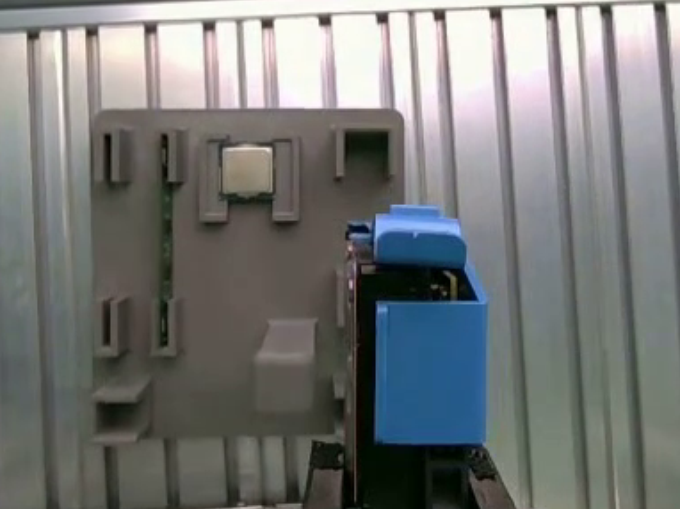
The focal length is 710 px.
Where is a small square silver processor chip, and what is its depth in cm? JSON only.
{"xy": [250, 171], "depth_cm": 45.1}
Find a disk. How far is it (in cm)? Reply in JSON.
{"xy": [428, 349], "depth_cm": 12.3}
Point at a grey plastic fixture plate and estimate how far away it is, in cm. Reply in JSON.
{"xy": [246, 271], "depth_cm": 46.1}
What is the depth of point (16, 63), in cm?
46.6
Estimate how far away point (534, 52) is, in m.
0.490
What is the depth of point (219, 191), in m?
0.455
